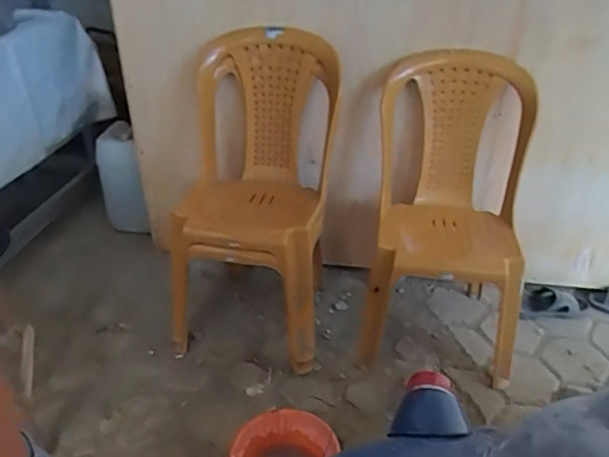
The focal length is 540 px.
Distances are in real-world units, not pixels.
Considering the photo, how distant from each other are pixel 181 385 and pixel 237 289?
46.8 centimetres

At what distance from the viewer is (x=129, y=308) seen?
187.8 centimetres

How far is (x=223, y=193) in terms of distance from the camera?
5.886ft

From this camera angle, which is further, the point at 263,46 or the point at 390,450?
the point at 263,46

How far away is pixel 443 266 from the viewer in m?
1.35

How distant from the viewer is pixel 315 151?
175.6cm

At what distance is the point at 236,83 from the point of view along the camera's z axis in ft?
5.36

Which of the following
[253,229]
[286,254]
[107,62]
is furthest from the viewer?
[107,62]

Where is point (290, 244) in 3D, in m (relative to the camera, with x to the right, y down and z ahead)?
(-0.038, 0.043, 1.483)

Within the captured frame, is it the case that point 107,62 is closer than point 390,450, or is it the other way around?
point 390,450

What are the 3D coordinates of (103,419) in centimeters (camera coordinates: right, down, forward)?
(-55.8, 52.8, 150.7)

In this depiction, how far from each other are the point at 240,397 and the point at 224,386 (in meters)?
0.06

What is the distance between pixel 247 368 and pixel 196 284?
56.5 cm

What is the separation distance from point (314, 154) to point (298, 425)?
33.23 inches

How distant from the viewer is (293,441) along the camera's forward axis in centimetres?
132.1

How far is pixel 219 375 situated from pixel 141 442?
0.27 m

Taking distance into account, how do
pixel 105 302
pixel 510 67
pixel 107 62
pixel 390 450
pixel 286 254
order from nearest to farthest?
pixel 390 450
pixel 510 67
pixel 286 254
pixel 105 302
pixel 107 62

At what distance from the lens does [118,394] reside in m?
1.63

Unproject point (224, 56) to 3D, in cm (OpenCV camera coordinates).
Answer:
(-23.1, -49.8, 157.9)

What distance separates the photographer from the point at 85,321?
185.7 centimetres

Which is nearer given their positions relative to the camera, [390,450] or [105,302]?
[390,450]

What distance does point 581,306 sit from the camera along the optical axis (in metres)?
1.77

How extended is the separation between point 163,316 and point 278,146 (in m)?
0.69
